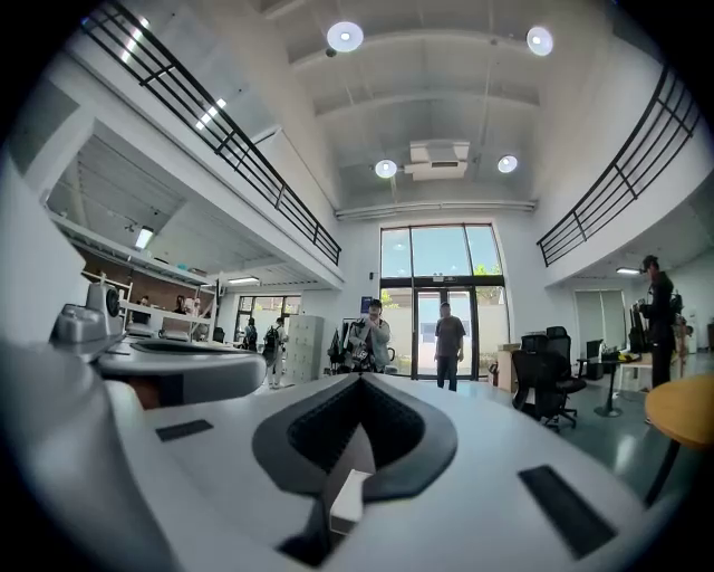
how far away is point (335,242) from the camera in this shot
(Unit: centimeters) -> Looks like 480.1 cm.
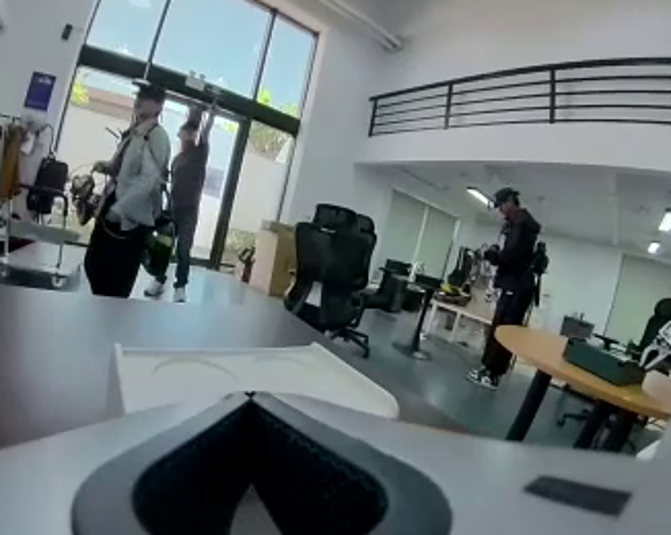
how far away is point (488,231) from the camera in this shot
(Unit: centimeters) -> Looks like 729.4 cm.
